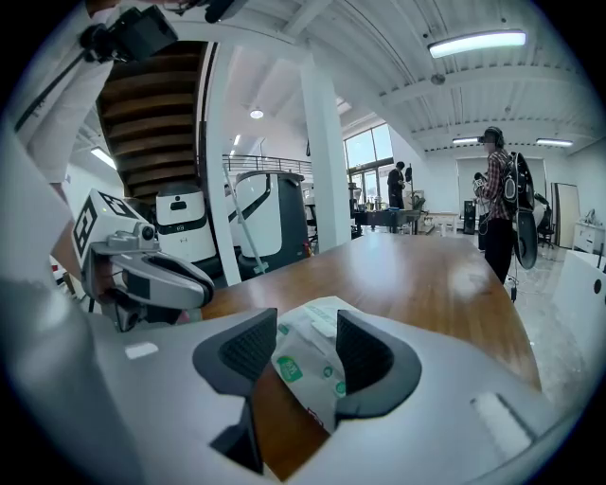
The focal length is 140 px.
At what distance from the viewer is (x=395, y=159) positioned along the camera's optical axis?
15.648 ft

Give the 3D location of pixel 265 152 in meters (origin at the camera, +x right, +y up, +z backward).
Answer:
(-1.927, 4.351, -6.337)

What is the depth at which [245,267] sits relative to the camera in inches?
50.17

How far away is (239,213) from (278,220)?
1.545 ft

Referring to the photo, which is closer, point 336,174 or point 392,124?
point 336,174

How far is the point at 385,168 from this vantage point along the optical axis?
5.30m

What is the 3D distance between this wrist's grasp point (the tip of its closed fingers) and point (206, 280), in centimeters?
9.1

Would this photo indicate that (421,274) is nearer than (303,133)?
Yes

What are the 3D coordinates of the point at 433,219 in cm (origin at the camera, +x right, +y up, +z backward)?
(445.1, 73.3, -393.4)

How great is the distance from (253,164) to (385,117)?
19.841ft

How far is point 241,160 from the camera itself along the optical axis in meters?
6.00

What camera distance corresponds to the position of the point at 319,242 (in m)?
1.34

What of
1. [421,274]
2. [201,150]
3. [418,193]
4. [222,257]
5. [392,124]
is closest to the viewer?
[421,274]

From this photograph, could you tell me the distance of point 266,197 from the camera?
4.173 ft

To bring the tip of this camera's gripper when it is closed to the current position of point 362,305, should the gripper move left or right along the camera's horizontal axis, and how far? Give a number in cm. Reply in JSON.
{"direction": "right", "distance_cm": 11.4}

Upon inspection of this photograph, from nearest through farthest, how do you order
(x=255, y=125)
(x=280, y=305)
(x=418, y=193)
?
(x=280, y=305) → (x=418, y=193) → (x=255, y=125)

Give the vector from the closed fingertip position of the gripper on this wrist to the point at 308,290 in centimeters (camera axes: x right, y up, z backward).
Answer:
(1.6, -6.3, -21.6)

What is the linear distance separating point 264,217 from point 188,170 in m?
1.77

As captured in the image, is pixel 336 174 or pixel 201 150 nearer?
pixel 336 174

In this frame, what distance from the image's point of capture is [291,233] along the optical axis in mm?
1416

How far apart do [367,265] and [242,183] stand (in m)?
1.26

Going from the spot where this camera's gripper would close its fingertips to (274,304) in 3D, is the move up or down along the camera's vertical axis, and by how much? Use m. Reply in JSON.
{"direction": "down", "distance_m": 0.078}

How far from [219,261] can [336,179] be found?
58.87 inches

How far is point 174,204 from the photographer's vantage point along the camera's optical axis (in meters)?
1.12

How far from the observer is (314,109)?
1.01m

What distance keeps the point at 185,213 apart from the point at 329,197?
1.43 meters

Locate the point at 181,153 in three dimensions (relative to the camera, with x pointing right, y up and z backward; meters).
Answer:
(-1.760, 1.239, -1.478)
